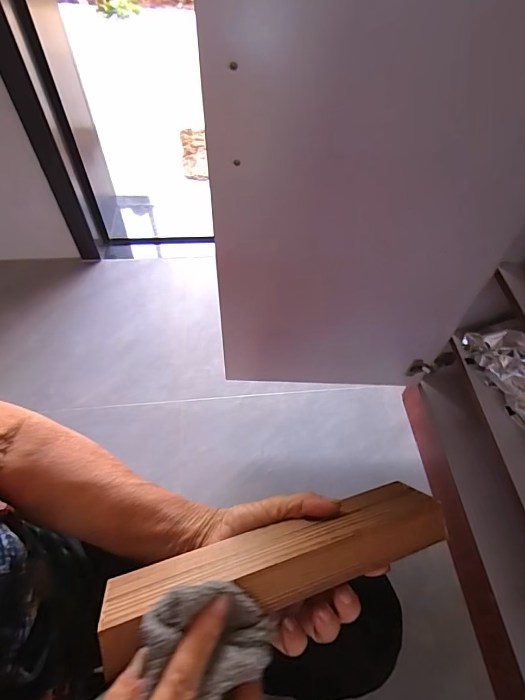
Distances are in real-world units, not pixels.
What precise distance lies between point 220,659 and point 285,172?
18.78 inches

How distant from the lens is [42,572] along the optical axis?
32.7 centimetres

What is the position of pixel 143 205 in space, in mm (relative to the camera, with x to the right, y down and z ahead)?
(-374, -463, 1284)

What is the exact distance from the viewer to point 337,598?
297 mm

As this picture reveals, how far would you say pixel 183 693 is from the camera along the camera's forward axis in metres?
0.226

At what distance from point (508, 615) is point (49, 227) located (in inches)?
48.30

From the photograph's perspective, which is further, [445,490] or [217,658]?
[445,490]

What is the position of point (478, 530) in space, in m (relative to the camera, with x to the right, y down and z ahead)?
(0.359, 0.296, 0.671)

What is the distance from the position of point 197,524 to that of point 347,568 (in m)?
0.123

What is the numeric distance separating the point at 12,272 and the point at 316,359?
86.7 cm

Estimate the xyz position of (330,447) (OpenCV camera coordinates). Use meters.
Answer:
(0.147, 0.202, 0.863)

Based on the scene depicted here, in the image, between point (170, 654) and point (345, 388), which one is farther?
point (345, 388)

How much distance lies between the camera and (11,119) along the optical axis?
0.850 meters

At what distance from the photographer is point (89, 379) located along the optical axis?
3.094 feet

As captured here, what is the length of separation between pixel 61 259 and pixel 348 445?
35.32 inches

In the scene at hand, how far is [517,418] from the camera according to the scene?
579 mm

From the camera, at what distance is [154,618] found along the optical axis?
0.795ft

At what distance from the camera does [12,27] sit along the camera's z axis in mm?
720

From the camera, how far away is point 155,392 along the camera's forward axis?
0.915m

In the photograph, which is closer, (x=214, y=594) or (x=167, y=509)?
(x=214, y=594)

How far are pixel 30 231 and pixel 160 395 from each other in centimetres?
58.0

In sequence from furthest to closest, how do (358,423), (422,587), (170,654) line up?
(358,423)
(422,587)
(170,654)

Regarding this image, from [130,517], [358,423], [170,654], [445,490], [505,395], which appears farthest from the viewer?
[358,423]
